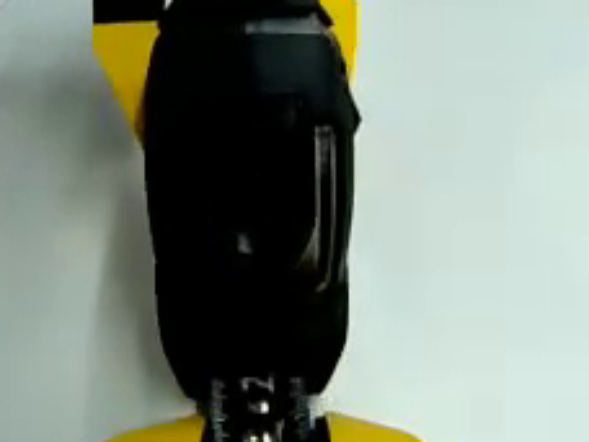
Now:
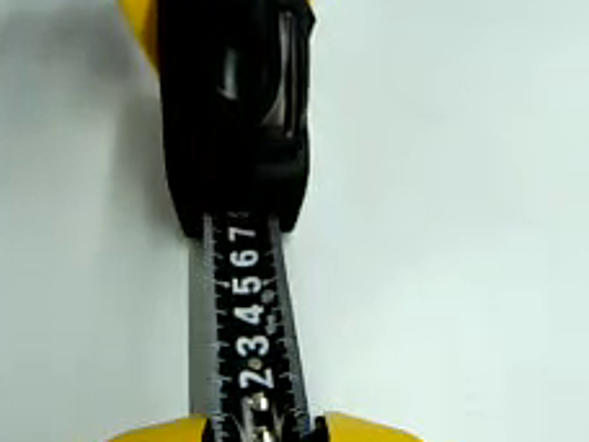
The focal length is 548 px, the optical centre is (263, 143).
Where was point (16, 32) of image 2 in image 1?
[8, 92]
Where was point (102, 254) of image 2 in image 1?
[82, 393]
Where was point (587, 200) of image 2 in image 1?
out of view
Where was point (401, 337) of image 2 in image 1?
out of view
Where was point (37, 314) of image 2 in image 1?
out of view
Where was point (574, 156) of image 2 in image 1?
out of view
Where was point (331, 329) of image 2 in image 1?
out of view
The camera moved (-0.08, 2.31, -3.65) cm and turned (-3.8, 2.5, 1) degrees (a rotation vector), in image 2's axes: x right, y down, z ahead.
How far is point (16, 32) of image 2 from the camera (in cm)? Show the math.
In image 1: (8, 92)
Lens distortion: too large to triangulate
Estimated depth ≈ 28.6 cm
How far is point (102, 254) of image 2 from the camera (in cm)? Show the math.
In image 1: (82, 393)
Lens distortion: too large to triangulate
Estimated depth ≈ 16.7 cm
